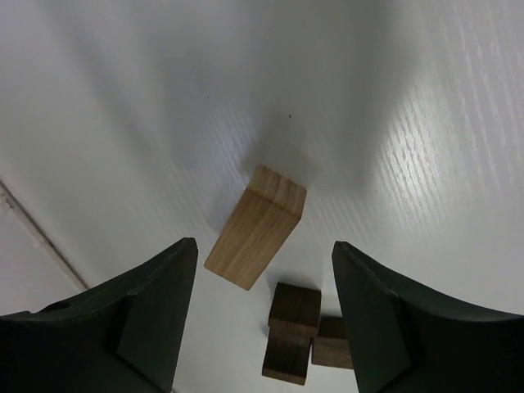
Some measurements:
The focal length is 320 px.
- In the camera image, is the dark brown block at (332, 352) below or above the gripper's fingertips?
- Below.
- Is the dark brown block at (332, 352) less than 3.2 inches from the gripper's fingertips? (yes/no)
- No.
